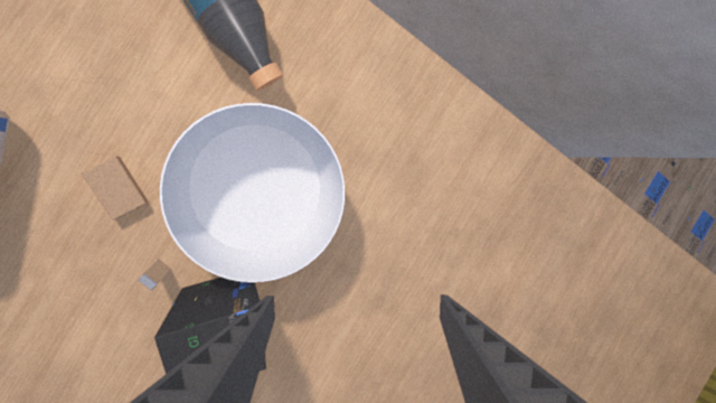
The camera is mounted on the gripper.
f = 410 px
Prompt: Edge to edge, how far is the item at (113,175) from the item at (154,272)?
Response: about 5.4 centimeters

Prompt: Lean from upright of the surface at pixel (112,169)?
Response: about 90 degrees

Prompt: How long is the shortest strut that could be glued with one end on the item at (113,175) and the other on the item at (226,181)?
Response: about 3.3 centimeters

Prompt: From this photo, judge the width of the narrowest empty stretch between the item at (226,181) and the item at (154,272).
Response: about 4.0 centimeters

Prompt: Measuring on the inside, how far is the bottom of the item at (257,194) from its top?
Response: about 6.5 centimeters

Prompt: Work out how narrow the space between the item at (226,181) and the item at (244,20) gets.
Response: about 2.0 centimeters

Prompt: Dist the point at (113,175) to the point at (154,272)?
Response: about 10.1 centimeters

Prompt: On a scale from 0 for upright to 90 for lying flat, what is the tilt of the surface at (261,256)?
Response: about 21 degrees

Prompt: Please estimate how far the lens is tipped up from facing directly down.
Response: about 15 degrees

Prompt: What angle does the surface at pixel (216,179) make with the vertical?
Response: about 90 degrees

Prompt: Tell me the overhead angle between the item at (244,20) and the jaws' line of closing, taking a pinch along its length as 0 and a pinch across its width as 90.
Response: about 60 degrees

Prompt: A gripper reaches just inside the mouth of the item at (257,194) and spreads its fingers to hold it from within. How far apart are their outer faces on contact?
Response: about 15.7 centimeters

